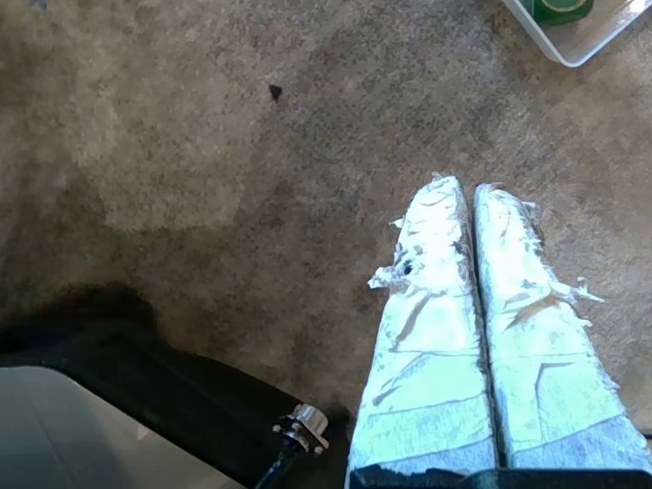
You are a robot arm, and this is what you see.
The estimated depth of point (626, 29) from the camera is 45.4 cm.
Taking depth into account, point (257, 166) and point (377, 197) are 11.5 cm apart.
The photo places point (116, 118) at a depth of 56.0 cm.
The distance of point (38, 4) from point (606, 57) is about 51.0 cm.
The z-distance from the camera to point (306, 167) is 53.4 cm.
Relative to the camera, point (38, 4) sits at a depth of 55.1 cm.
Out of point (606, 57) and point (257, 166), closest to the camera is point (606, 57).
